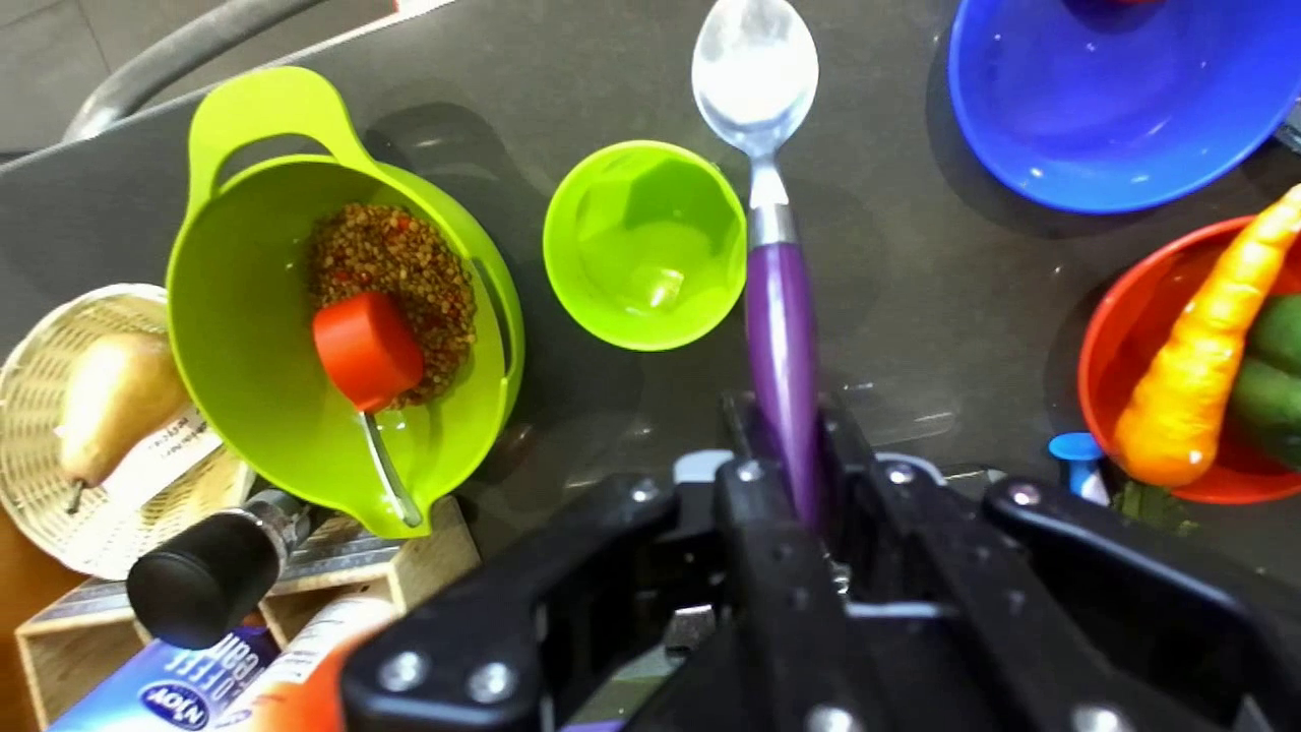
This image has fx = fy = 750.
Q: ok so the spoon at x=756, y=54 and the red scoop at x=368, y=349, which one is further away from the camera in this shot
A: The red scoop.
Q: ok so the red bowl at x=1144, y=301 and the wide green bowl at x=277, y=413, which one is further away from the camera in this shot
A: The wide green bowl.
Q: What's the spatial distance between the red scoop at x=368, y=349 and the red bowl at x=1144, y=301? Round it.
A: 39 cm.
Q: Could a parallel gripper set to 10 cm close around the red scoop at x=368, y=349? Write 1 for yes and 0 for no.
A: 1
